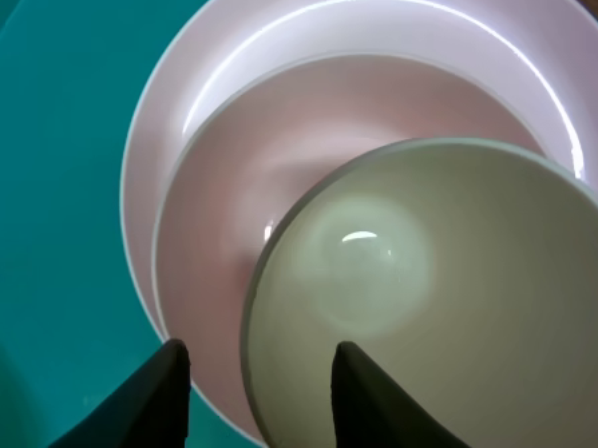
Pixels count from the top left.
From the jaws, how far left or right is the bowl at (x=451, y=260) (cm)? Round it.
That's 6 centimetres right.
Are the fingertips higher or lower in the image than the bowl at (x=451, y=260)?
The fingertips are lower in the image.
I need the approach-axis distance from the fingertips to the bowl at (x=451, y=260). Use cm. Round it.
About 5 centimetres.
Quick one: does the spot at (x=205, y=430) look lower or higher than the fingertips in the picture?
The spot at (x=205, y=430) is lower in the picture.
